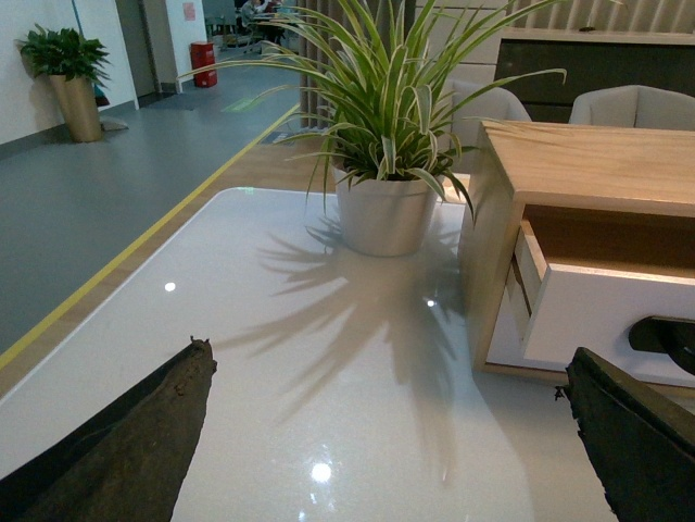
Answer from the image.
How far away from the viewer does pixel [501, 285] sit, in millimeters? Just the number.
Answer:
396
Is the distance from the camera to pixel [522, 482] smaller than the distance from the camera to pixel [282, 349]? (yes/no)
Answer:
yes
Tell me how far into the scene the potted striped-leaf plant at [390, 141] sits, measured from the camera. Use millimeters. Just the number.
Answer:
519
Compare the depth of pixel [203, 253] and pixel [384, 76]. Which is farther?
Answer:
pixel [203, 253]
